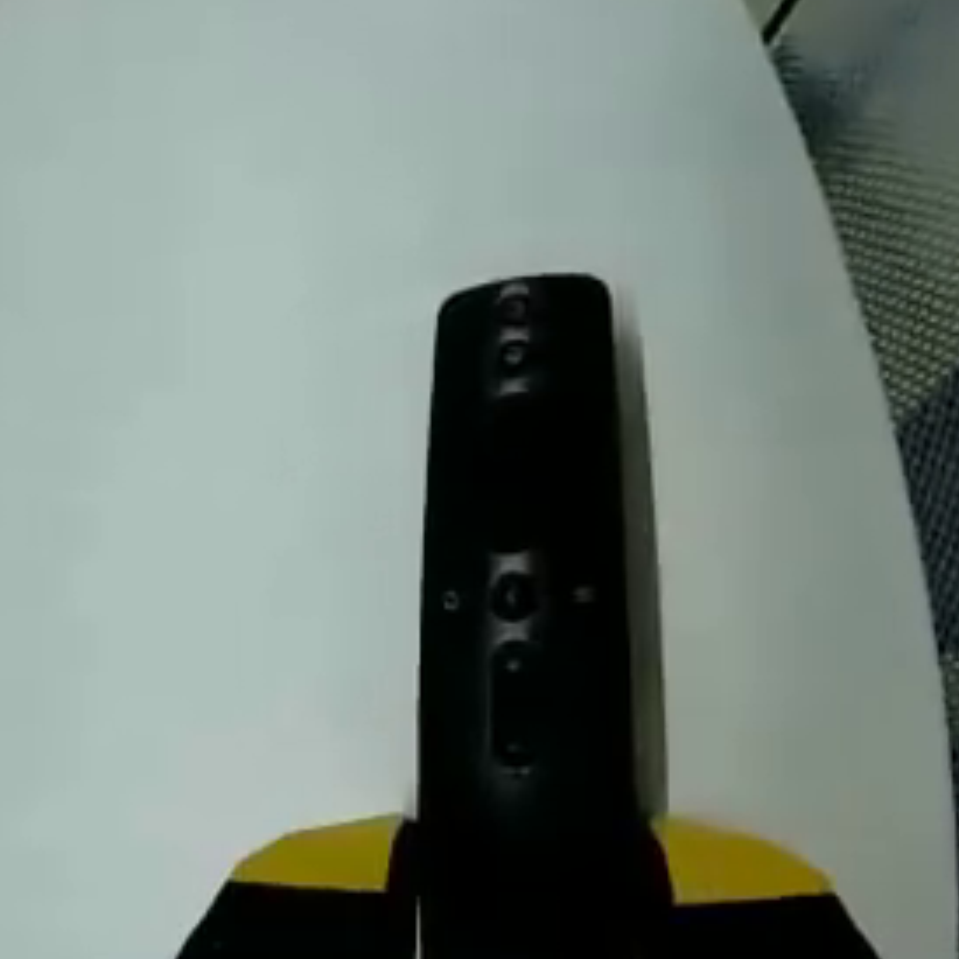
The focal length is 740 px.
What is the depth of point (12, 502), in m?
0.15
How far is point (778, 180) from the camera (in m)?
0.18
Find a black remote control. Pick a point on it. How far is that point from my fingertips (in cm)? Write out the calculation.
Where the fingertips would meet: at (528, 740), depth ~ 12.4 cm
Black remote control: at (526, 810), depth ~ 10.8 cm
Forward = object depth - fingertip depth = 10.8 - 12.4 = -1.6 cm
Right of the fingertips ~ 0.0 cm
Down from the fingertips ~ 0.6 cm
Straight-line distance = sqrt(forward**2 + right**2 + down**2) = sqrt((-1.6)**2 + 0.0**2 + 0.6**2) = 1.7 cm
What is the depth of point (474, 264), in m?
0.17
